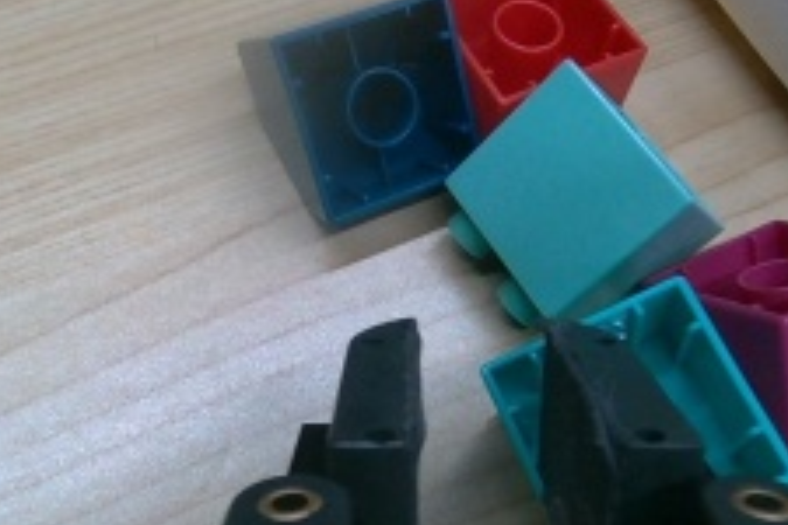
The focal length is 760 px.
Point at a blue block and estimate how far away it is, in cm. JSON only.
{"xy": [372, 110], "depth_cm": 13.0}
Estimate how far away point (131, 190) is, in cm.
14.1
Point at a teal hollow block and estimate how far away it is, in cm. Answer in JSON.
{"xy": [695, 386], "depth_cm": 9.9}
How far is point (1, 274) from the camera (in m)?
0.132
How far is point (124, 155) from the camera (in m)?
0.144
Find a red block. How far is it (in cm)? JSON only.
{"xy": [530, 36], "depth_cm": 14.3}
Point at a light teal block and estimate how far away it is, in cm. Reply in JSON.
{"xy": [576, 187], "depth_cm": 12.0}
